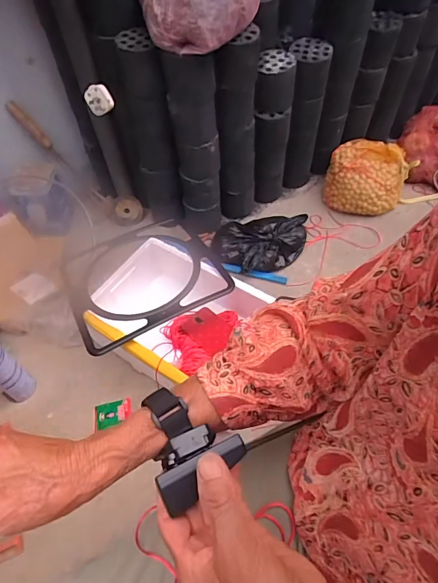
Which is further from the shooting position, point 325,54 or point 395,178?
point 395,178

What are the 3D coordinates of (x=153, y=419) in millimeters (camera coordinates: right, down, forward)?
(-50, 99, 301)

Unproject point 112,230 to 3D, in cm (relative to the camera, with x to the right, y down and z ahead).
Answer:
(-31.4, -18.1, 115.4)

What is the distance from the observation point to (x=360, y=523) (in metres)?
0.329

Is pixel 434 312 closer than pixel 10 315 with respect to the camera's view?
Yes

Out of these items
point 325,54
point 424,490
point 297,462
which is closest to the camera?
point 424,490

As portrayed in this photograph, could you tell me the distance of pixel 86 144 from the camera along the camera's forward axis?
1093 mm

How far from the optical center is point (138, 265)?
3.000 feet

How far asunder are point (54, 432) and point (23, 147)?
73.5cm

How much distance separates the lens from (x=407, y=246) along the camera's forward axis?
284 mm

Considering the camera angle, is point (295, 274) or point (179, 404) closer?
point (179, 404)

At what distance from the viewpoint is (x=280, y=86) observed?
901 millimetres

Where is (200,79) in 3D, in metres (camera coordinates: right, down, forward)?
(-0.036, -0.424, 0.778)

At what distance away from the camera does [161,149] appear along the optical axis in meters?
0.931

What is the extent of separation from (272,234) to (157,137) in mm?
372

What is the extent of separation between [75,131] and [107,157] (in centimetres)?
12.8

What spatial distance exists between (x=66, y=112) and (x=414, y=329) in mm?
1071

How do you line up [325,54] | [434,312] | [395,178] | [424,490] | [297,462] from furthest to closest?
[395,178] > [325,54] > [297,462] > [424,490] > [434,312]

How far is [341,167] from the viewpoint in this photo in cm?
109.6

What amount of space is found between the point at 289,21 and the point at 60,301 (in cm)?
83.6

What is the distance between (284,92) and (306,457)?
0.824m

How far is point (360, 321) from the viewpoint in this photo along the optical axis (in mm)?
305

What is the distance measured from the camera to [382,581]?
11.87 inches
